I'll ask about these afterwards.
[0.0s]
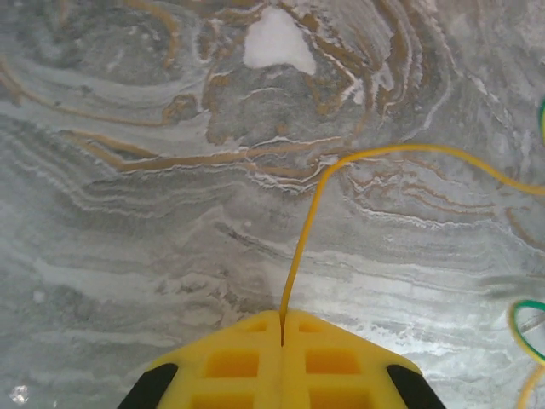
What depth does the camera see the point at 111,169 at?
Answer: The depth is 8.2cm.
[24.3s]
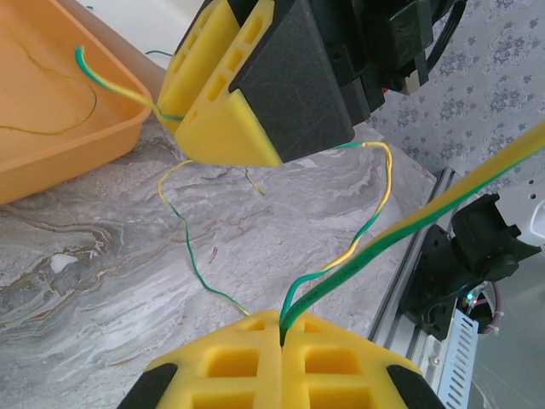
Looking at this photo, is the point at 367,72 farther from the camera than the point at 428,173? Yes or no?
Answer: No.
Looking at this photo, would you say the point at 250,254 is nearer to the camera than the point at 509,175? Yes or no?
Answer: Yes.
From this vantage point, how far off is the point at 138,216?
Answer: The depth is 37.4cm.
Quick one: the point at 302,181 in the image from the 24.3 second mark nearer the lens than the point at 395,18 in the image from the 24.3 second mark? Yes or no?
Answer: No.
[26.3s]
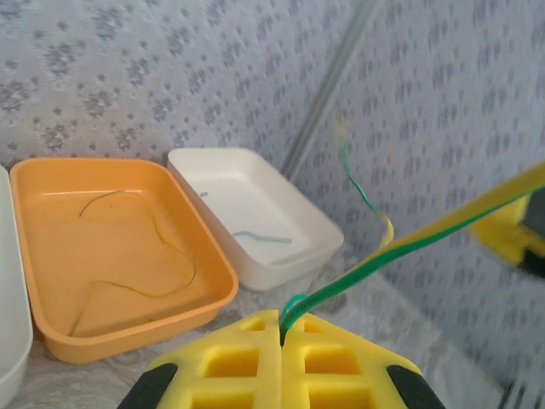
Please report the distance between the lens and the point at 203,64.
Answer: It's 63.3cm away.
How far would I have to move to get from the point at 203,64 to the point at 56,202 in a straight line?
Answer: Close to 35.8cm.
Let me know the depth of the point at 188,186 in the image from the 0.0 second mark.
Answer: Estimated at 8.8cm.
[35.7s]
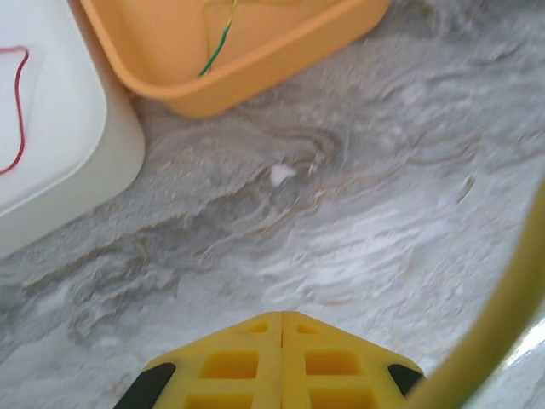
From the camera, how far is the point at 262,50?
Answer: Roughly 23.5cm from the viewpoint.
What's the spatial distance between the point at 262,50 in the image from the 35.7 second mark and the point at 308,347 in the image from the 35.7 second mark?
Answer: Somewhere around 21.6cm.
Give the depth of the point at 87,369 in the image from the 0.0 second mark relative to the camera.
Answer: Roughly 8.2cm.
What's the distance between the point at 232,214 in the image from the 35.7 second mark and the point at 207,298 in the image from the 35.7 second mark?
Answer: My estimate is 7.2cm.
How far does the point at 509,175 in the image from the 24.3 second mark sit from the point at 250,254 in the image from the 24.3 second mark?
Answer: Roughly 57.1cm in a straight line.
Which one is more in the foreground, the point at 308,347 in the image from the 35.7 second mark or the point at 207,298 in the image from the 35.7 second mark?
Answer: The point at 308,347 in the image from the 35.7 second mark is closer.
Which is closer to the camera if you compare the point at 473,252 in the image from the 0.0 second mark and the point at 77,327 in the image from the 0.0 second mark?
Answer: That's the point at 77,327 in the image from the 0.0 second mark.
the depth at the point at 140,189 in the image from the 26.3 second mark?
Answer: 65.2cm, roughly.
